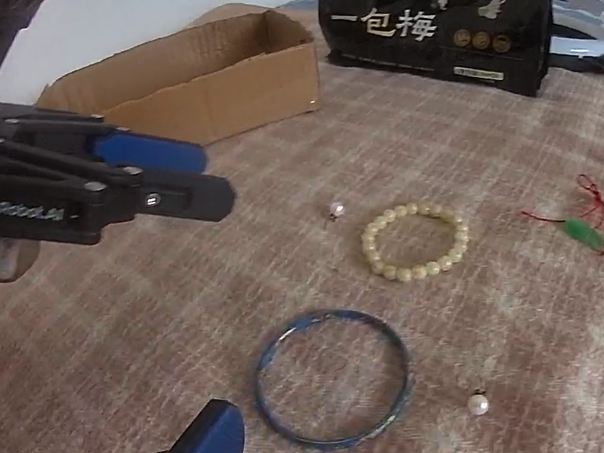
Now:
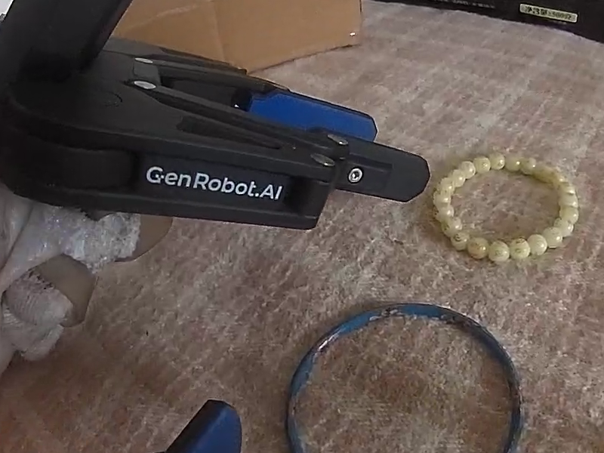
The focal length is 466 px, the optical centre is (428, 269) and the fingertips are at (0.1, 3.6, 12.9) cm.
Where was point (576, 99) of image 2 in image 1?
[486, 152]
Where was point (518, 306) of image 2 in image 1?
[414, 310]
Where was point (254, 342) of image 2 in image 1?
[236, 337]
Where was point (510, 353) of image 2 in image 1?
[406, 342]
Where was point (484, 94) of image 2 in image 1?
[412, 153]
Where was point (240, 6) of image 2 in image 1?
[220, 82]
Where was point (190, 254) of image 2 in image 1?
[190, 279]
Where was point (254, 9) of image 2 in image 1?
[232, 84]
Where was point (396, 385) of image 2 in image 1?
[328, 363]
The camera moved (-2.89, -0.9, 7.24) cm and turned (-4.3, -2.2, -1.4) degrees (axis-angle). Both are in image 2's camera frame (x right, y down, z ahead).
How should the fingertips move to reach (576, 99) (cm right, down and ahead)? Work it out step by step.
In image 1: (486, 152)
Lens distortion: too large to triangulate
Depth by eye ≈ 25.0 cm
Right of the camera ≈ 8.7 cm
Down from the camera ≈ -10.0 cm
From the fingertips = (right, down, depth) − fingertips = (8.7, -10.0, 25.0) − (0.1, 3.6, 12.9) = (8.6, -13.6, 12.1) cm
Would closing now pinch that exact spot? no
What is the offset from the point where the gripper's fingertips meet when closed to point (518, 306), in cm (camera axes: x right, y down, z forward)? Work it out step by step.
In image 1: (414, 310)
Lens distortion: small
With the camera's turn undone = (414, 310) rotated by (4.3, 2.2, 1.4) degrees = (431, 275)
Disparity in x = 431 − 518 = -87 px
Pixels from centre = 431 − 428 = 3 px
Depth = (focal length × move right − pixels from centre × move ahead) ÷ disparity = (466 × (-2.89) − 3 × 7.24) ÷ (-87) = (-1346.74 − 21.72) ÷ (-87) = -1368.46 ÷ (-87) = 15.7 cm
Right of the camera = (x − centre x) × depth ÷ focal length = (518 − 428) × 15.7 ÷ 466 = 3.0 cm
Down from the camera = (y − centre y) × depth ÷ focal length = (306 − 269) × 15.7 ÷ 466 = 1.2 cm
From the fingertips = (right, down, depth) − fingertips = (3.0, 1.2, 15.7) − (0.1, 3.6, 12.9) = (2.9, -2.4, 2.8) cm
Would closing now pinch that exact spot? no
